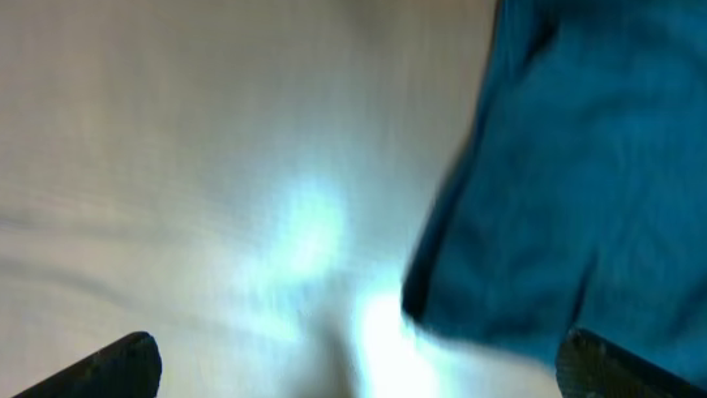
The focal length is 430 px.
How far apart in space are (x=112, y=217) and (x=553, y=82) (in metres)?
0.30

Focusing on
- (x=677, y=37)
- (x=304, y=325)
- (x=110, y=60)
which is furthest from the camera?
(x=304, y=325)

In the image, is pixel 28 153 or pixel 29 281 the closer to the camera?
pixel 28 153

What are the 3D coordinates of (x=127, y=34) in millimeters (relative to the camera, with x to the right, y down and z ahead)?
(-136, -99, 256)

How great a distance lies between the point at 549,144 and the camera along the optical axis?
25.5 cm

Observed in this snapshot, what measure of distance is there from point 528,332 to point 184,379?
0.26m

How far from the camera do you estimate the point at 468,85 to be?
251 millimetres

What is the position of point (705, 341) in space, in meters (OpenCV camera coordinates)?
(0.237, 0.096, 0.278)

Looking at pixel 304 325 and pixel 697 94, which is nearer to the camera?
pixel 697 94

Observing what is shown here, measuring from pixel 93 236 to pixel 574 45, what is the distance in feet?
1.09

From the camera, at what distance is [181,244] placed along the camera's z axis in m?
0.29

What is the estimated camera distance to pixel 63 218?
0.29 metres

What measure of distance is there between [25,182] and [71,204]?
3.3 centimetres

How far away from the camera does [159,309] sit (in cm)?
31.0

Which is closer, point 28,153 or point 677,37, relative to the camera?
point 677,37

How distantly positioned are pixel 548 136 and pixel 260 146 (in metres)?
0.18

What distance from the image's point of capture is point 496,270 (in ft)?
0.92

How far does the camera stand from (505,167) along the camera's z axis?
262 millimetres

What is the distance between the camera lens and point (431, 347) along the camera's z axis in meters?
0.30

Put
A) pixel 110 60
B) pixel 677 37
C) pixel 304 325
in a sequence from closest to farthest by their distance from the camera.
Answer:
pixel 677 37
pixel 110 60
pixel 304 325

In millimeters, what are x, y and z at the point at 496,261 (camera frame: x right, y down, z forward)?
(95, 42, 279)

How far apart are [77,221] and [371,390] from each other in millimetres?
244

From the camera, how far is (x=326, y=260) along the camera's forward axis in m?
0.29
